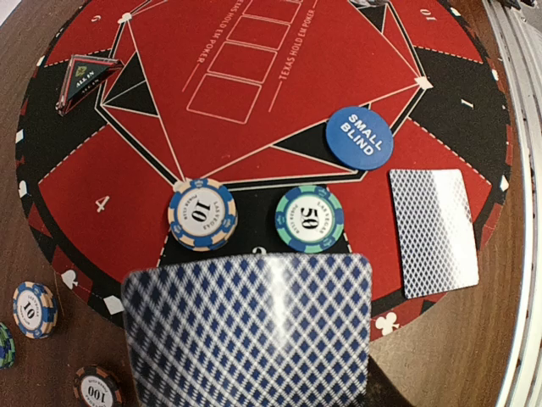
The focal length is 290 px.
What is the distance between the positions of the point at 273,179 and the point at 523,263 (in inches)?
8.41

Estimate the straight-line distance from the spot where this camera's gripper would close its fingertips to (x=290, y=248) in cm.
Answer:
7.7

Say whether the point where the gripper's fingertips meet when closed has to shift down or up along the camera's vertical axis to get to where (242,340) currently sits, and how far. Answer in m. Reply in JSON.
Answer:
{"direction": "up", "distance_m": 0.027}

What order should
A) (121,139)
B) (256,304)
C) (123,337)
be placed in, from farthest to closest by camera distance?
(121,139)
(123,337)
(256,304)

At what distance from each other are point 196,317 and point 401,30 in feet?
0.936

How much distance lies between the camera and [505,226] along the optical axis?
178 millimetres

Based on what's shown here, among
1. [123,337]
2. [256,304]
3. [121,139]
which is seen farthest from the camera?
[121,139]

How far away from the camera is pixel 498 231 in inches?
6.97

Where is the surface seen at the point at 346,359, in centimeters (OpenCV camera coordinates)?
(1.6, 3.6, 6.1)

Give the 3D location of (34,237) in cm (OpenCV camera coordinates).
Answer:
(-18.8, 2.0, 16.3)

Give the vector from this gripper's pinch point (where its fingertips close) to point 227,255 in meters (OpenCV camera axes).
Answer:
(-0.033, -0.026, 0.077)

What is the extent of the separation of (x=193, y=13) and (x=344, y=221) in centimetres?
22.9

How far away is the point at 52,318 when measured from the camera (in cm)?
14.4

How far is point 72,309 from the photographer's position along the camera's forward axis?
0.510 ft

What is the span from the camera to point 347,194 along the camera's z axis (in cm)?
17.7

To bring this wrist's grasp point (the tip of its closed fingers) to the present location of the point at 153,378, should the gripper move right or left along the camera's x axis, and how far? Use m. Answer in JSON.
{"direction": "left", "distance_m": 0.028}

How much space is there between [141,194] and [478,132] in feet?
0.867

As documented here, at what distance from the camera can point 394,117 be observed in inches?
7.54

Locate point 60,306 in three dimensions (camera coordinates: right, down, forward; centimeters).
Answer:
(-15.6, 6.7, 15.5)

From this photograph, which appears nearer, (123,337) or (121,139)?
(123,337)

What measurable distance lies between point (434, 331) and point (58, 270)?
0.264 meters

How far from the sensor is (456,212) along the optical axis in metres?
0.174

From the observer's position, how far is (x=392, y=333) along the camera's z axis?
0.160m

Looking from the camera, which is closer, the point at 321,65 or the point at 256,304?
the point at 256,304

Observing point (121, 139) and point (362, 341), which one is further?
point (121, 139)

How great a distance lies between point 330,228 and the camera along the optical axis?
161 mm

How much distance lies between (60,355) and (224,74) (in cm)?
24.3
